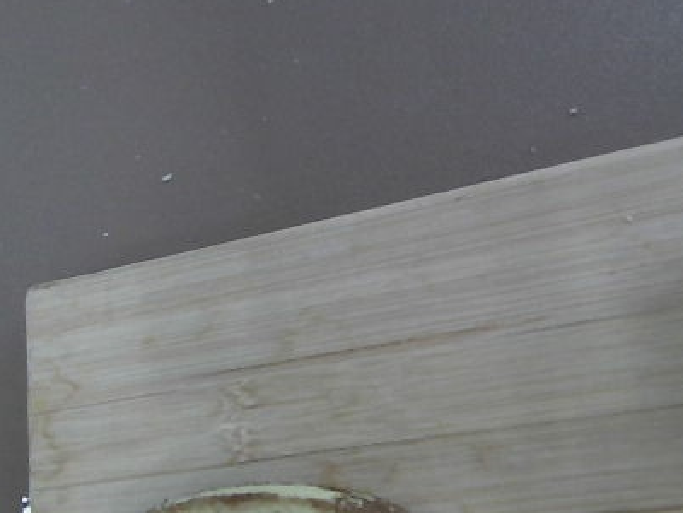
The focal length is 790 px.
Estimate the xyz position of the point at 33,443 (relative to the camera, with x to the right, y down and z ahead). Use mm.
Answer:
(-94, 57, 245)

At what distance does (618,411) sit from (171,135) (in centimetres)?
17.0

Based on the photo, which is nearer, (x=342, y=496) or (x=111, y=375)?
(x=342, y=496)

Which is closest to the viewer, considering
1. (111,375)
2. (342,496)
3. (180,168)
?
(342,496)

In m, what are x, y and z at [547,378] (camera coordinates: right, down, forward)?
(0.051, 0.031, 0.194)

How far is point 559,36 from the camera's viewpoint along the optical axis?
227mm

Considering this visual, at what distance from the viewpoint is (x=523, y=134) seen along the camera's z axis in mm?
225

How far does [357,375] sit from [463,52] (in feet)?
0.335

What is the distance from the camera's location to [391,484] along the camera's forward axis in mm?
202

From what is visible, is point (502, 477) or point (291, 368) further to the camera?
point (291, 368)

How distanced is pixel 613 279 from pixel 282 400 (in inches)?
3.70

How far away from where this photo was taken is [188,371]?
23.0cm

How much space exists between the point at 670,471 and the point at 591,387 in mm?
26

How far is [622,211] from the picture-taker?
196 mm

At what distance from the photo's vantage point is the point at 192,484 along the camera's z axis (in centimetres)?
22.2

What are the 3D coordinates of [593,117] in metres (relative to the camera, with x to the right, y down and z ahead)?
(0.070, -0.039, 0.218)

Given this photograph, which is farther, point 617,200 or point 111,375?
point 111,375

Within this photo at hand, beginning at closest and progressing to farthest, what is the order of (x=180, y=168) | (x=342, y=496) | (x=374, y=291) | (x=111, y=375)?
1. (x=342, y=496)
2. (x=374, y=291)
3. (x=111, y=375)
4. (x=180, y=168)

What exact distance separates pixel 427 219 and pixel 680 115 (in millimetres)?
73

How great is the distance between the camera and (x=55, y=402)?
24.5cm

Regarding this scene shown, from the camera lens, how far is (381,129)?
24.2 centimetres

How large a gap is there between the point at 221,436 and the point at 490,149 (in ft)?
0.368

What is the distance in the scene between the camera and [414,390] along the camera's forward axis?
206 mm
